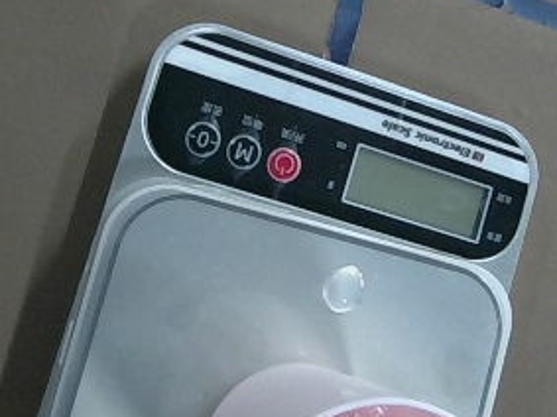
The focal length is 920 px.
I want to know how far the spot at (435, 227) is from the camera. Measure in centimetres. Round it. I'd say 33 cm.
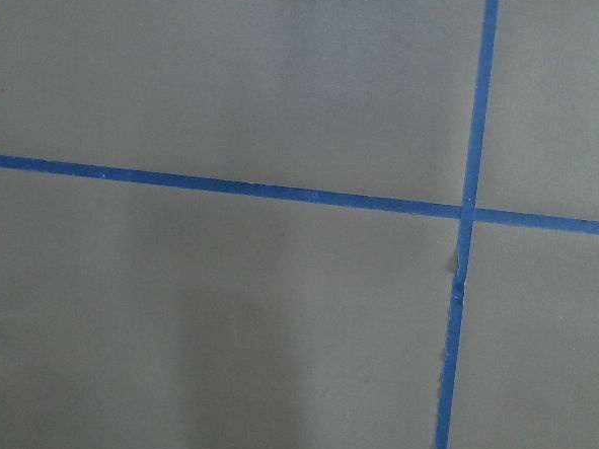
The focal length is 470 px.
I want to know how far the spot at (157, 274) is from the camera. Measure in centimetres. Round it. I'd say 37 cm.
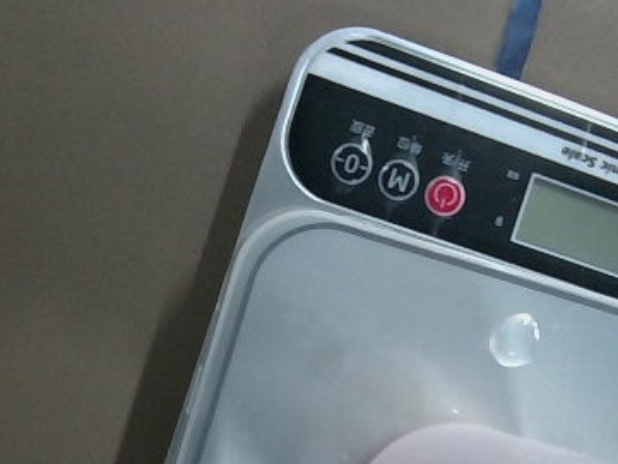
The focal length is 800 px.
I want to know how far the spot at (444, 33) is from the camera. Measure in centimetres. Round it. I'd say 25 cm.
